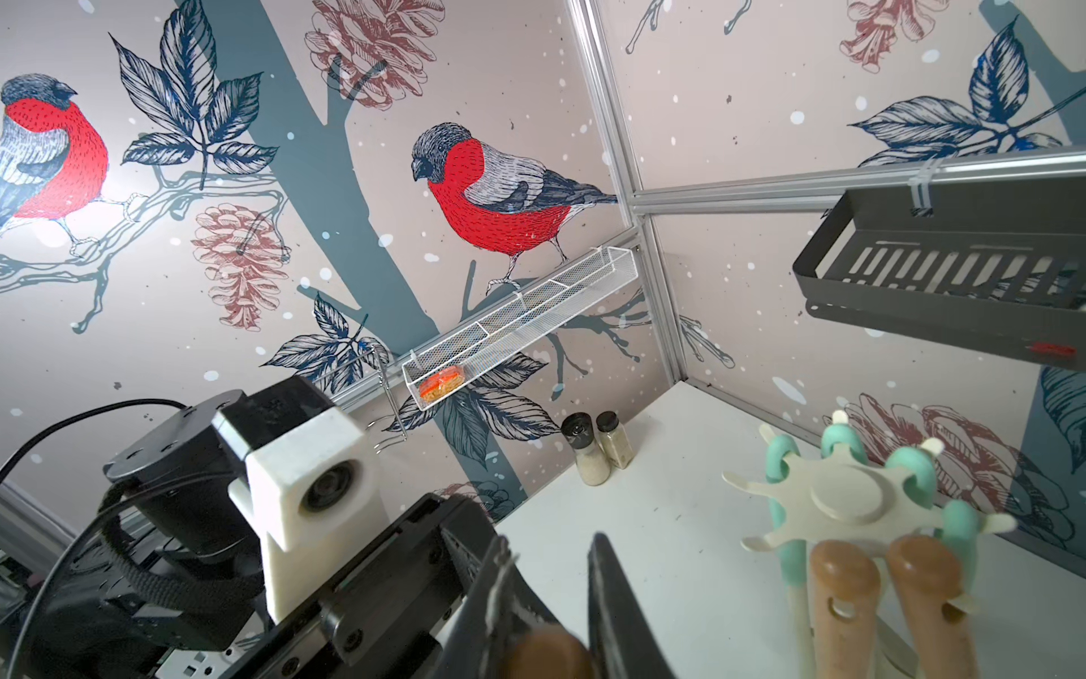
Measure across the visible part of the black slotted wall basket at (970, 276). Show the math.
Actual size: about 14.6 cm
Opposite edges: (939, 183), (939, 342)
Size in pixels = 342 - 183 = 159 px
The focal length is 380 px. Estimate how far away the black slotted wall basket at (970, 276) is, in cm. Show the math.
Depth = focal length * actual size / size in pixels = 380 * 14.6 / 159 = 34.9 cm
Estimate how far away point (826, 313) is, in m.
0.410
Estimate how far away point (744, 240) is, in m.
0.645
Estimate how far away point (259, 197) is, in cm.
54.4
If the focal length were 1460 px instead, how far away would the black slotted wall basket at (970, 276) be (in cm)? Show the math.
Depth = focal length * actual size / size in pixels = 1460 * 14.6 / 159 = 134.1 cm
